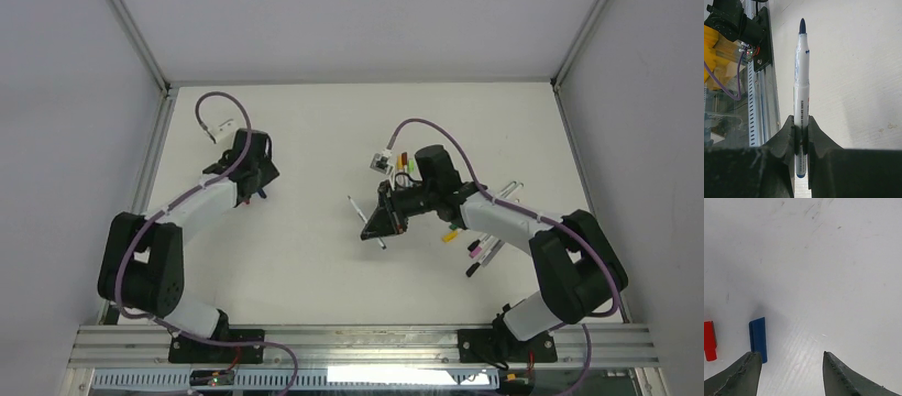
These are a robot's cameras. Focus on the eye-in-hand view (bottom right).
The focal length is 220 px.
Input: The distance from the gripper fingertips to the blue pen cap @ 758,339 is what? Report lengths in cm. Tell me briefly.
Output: It's 5.6 cm.
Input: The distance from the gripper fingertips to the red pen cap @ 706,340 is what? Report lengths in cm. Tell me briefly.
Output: It's 7.9 cm.
